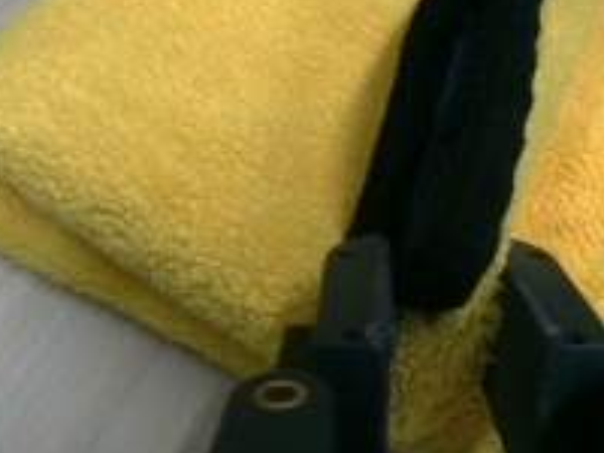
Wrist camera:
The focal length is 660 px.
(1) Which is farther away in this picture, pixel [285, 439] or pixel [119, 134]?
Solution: Pixel [119, 134].
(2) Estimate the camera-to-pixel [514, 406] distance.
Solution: ~0.080 m.
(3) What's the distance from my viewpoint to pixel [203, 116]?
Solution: ~0.132 m.
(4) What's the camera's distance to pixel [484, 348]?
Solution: ~0.090 m.
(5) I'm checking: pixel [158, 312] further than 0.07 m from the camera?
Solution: Yes.
